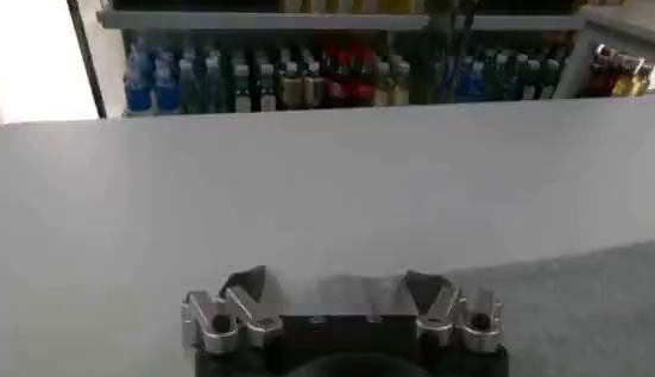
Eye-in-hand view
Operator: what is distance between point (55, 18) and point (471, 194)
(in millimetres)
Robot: 1767 mm
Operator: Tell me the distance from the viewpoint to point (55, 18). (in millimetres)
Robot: 1464 mm
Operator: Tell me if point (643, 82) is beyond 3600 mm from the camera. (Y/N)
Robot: N
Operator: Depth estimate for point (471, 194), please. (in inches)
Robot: 12.4 in
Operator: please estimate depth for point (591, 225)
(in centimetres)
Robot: 29.6 cm
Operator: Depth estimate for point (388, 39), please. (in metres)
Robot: 1.331 m
